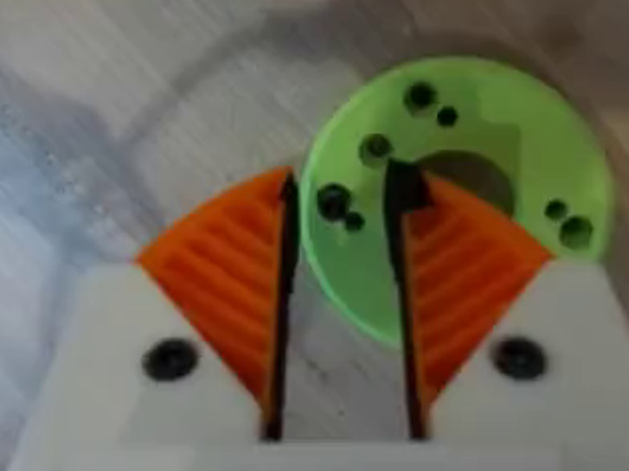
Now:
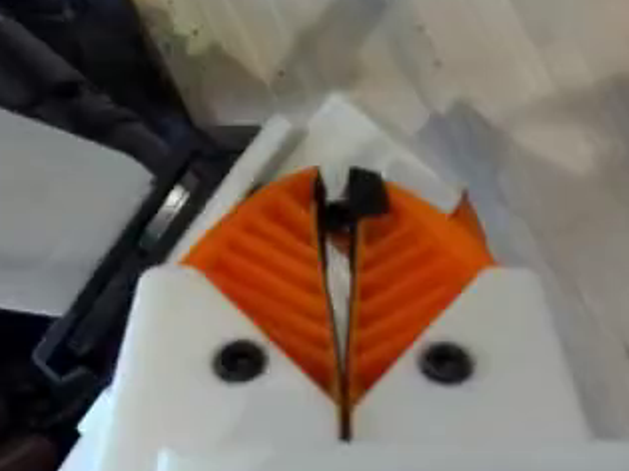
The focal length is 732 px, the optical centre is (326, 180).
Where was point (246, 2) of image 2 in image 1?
out of view
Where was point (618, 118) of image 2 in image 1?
[180, 0]
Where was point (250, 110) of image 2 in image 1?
out of view
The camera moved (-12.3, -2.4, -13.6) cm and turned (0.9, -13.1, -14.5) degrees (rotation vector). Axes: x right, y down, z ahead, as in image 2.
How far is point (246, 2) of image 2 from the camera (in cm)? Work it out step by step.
In image 1: out of view, so can't triangulate
Depth by eye ≈ 42.6 cm
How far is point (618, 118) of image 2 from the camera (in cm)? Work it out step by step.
In image 1: (180, 0)
Lens distortion: small
Without the rotation = (180, 0) rotated by (-0.9, 13.1, 14.5) degrees = (395, 5)
Disparity in x = 395 - 618 = -223 px
Pixels from centre = 395 - 326 = 69 px
Depth = (focal length * move right - pixels from centre * move ahead) / disparity = (732 * (-12.3) - 69 * (-13.6)) / (-223) = (-9003.6 - (-938.4)) / (-223) = -8065.2 / (-223) = 36.2 cm
